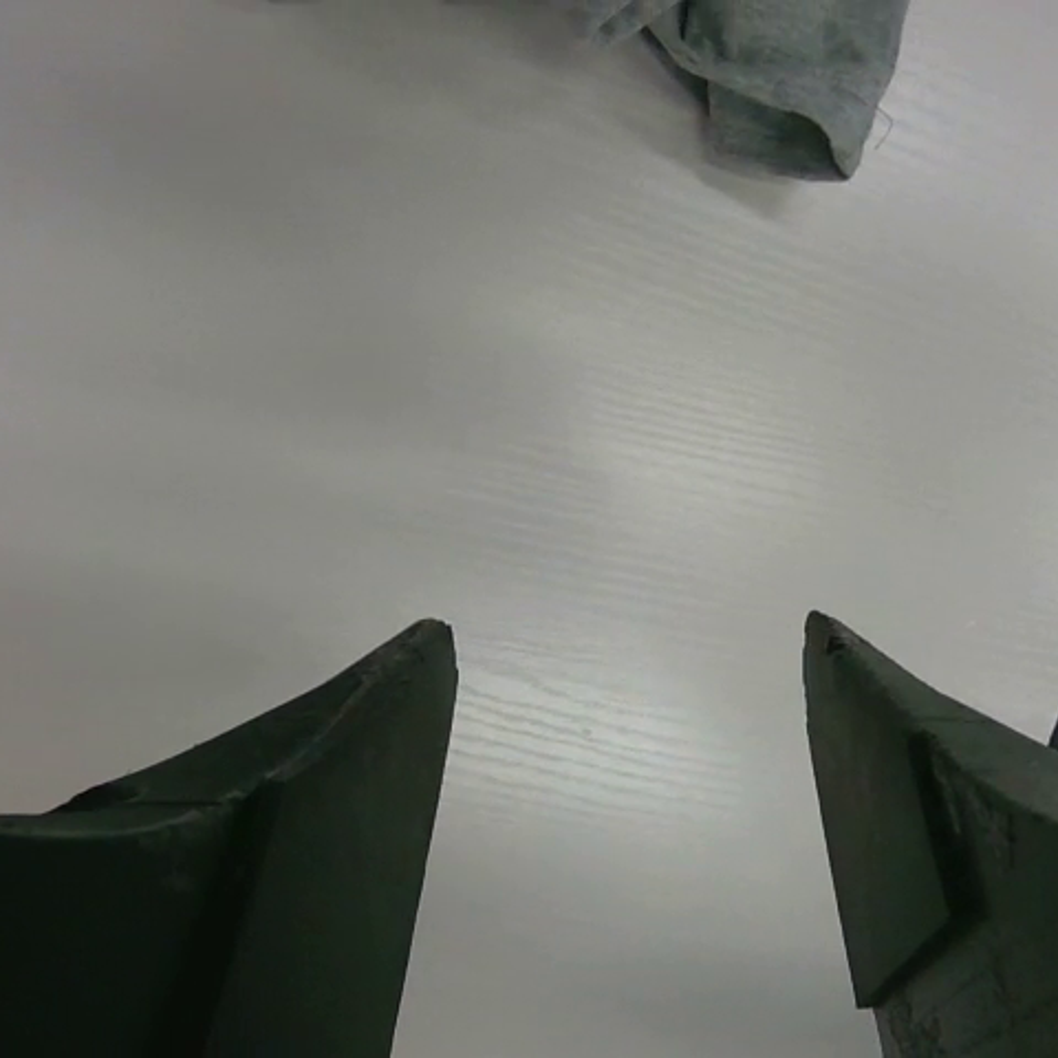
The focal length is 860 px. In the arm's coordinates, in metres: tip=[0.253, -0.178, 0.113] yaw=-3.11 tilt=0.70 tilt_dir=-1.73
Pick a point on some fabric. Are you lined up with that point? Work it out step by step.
Fabric: at (796, 71)
Spot straight below the gripper: (576, 533)
Error right in the picture ≈ 0.056 m
Error up in the picture ≈ 0.118 m
Picture right, in the arm's axes = (cos(yaw), sin(yaw)) = (cos(-3.11), sin(-3.11)) = (-1.000, -0.032)
Picture up, in the arm's axes = (-sin(yaw), cos(yaw)) = (0.032, -1.000)
Move = error right * picture right + error up * picture up = 0.056 * (-1.000, -0.032) + 0.118 * (0.032, -1.000) = (-0.052, -0.120) m
Target = tip + move = (0.253, -0.178) + (-0.052, -0.120) = (0.201, -0.298) m
Distance to move = sqrt((-0.052)^2 + (-0.120)^2) = 0.131 m
Lined up (within 0.02 m)? 0.131 >= 0.02, so no
